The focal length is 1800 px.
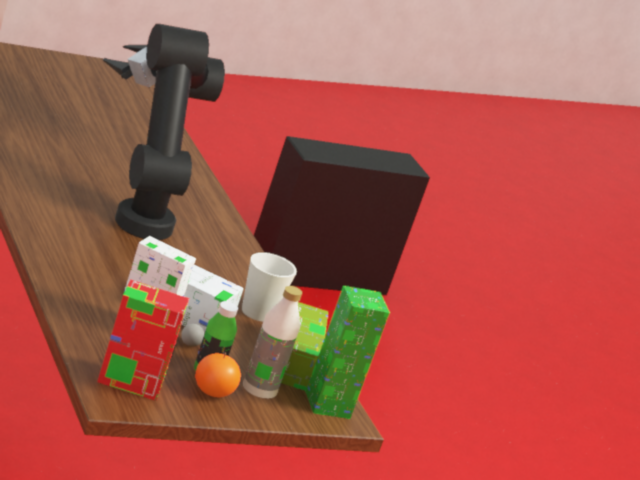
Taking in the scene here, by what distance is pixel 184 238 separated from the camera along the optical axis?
3510 millimetres

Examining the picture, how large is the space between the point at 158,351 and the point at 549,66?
4526 mm

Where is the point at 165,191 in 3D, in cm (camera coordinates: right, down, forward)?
(-29.6, -9.3, 343.8)

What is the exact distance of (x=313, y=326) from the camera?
125.20 inches

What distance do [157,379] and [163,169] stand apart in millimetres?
610

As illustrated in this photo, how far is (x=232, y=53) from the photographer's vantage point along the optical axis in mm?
6341

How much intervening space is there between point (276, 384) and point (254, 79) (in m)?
3.460

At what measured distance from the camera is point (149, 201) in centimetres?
344.1

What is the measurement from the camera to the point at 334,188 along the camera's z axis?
16.033ft

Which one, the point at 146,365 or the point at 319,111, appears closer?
the point at 146,365

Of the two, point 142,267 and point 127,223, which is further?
point 127,223

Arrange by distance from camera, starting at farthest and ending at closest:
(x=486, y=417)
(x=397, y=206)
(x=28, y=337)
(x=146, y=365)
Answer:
(x=397, y=206) → (x=486, y=417) → (x=28, y=337) → (x=146, y=365)

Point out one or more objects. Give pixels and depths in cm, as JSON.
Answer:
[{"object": "bottle", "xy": [274, 346], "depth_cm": 300.7}]

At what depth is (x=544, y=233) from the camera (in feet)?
19.504

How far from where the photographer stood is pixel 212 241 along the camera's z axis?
3537 mm

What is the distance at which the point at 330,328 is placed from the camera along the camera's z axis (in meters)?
3.048

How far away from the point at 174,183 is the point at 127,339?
1.958 ft

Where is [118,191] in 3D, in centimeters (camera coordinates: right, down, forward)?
(-40.5, -9.7, 361.0)
